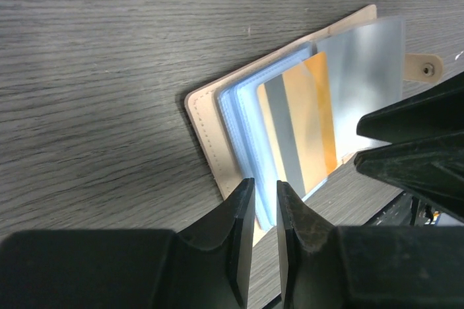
Tell me the gap between the fingertips and the orange credit card located at (313, 133). Roughly is fine.
Answer: about 5 cm
